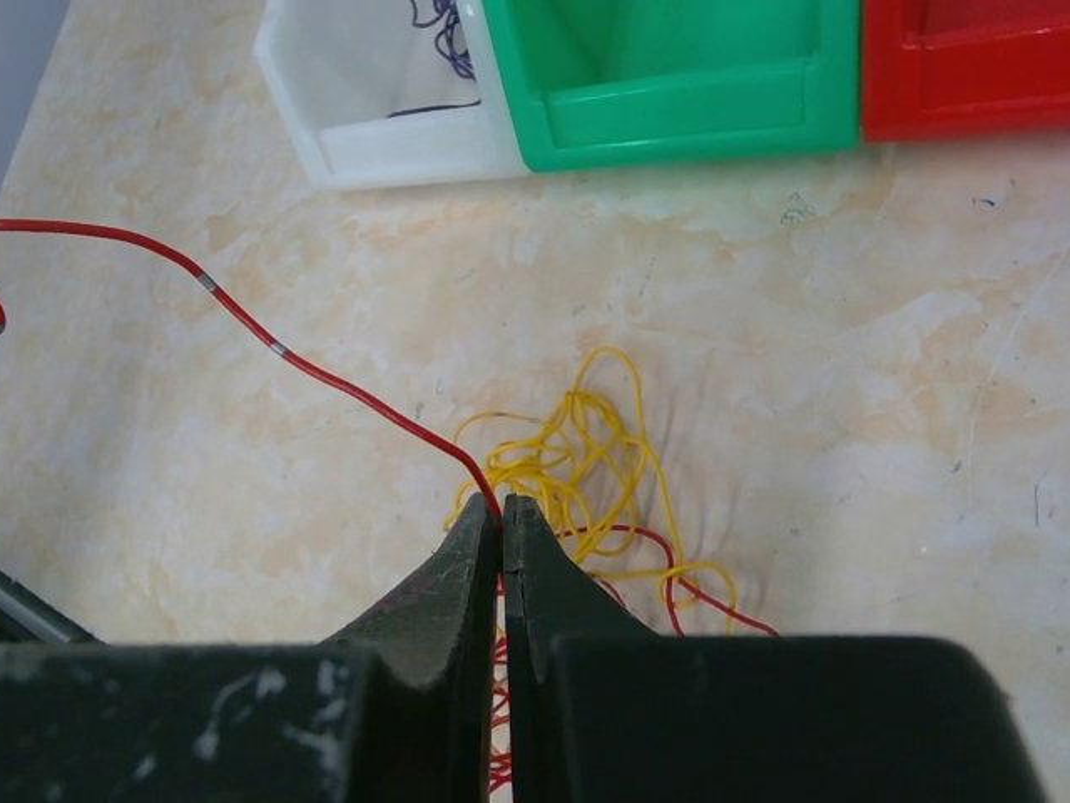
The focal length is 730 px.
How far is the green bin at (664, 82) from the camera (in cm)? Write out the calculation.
Physical span ≈ 12.0 cm
Opposite edges: (504, 86), (858, 86)
Apparent span = 858 − 504 = 354 px
Distance = focal length × physical span / apparent span = 730 × 12.0 / 354 = 24.7 cm
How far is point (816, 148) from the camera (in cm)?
23.1
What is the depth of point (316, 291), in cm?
37.4
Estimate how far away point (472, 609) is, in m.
0.086
